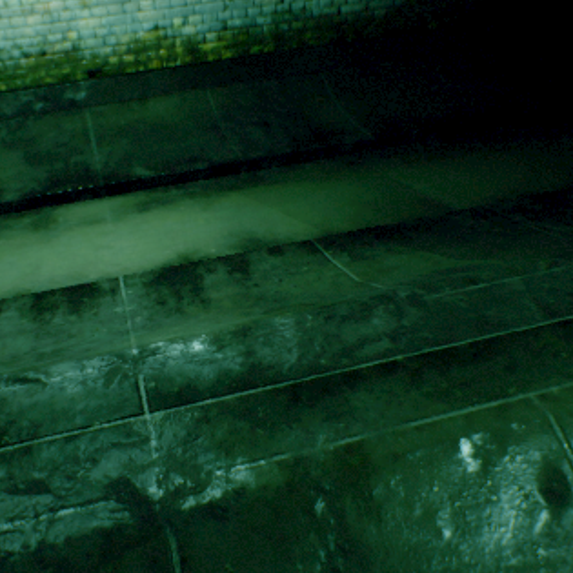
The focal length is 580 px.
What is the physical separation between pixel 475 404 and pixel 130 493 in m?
1.16

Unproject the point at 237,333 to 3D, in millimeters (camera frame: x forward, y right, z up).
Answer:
(2387, -211, -194)

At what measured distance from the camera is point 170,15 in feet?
18.8

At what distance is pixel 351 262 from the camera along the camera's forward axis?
3.50m

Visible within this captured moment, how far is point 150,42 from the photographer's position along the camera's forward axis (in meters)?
5.78

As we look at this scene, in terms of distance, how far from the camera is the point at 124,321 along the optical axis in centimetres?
299

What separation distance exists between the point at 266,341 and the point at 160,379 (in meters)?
0.45

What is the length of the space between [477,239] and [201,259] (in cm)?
174

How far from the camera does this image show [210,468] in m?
1.80

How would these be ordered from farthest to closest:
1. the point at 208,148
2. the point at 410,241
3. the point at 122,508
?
the point at 208,148 > the point at 410,241 > the point at 122,508

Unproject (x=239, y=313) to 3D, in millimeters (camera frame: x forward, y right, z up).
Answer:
(2866, -244, -134)

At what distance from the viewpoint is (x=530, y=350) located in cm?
228

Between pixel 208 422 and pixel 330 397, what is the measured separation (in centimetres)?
43

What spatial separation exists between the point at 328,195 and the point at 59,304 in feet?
7.82

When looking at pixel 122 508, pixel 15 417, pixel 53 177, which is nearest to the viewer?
pixel 122 508

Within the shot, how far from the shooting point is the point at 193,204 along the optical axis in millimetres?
4705

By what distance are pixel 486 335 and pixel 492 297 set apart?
0.28m

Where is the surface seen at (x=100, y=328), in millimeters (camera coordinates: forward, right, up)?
(2930, -972, -218)

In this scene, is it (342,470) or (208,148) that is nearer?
(342,470)

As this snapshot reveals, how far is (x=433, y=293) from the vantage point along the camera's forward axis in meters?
2.61

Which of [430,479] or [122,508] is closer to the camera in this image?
[122,508]

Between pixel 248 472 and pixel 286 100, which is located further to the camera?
pixel 286 100

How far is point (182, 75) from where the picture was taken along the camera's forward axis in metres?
5.95
